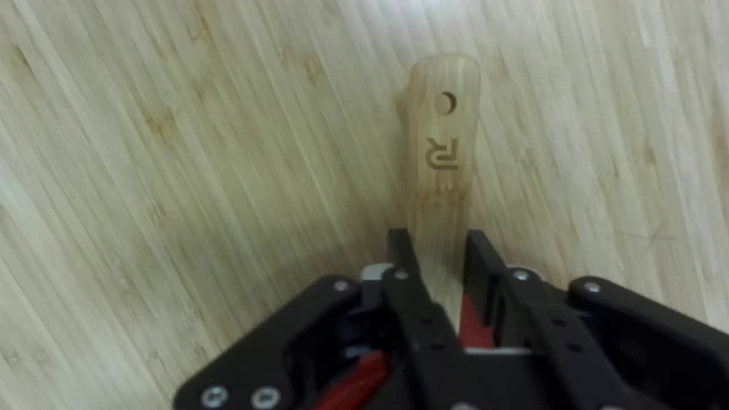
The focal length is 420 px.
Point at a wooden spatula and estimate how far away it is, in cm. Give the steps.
Location: (444, 89)
Edges: (408, 187), (470, 192)
Size in the image = √((470 - 408)² + (192 - 187)²) = 62 px
Physical size ≈ 2.3 cm
Distance from the camera = focal length × physical size / size in the image = 420 × 2.3 / 62 = 15.6 cm
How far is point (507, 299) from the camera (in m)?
0.120
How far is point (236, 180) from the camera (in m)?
0.193
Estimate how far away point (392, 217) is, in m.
0.193
